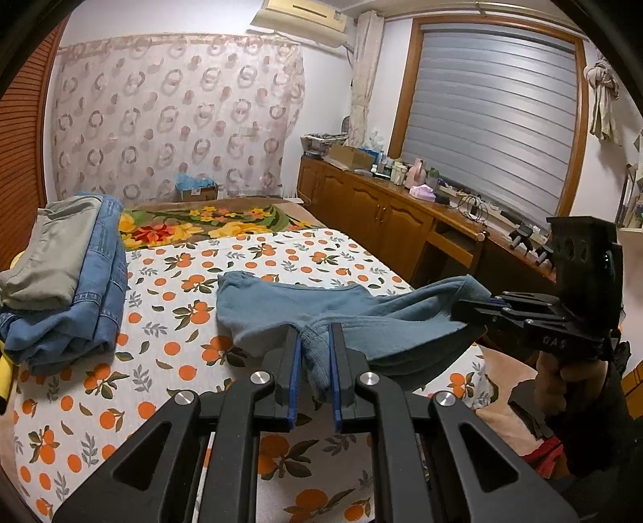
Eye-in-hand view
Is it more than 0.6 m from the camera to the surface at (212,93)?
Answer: yes
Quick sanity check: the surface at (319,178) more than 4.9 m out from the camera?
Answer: no
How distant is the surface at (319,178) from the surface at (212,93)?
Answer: They're about 1.19 m apart.
